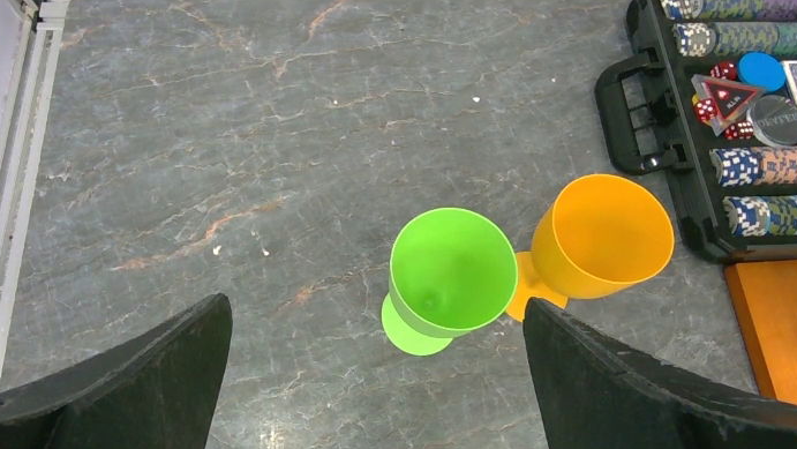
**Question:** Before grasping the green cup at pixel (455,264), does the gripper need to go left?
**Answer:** no

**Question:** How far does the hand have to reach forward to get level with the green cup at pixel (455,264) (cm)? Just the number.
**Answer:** 16.0

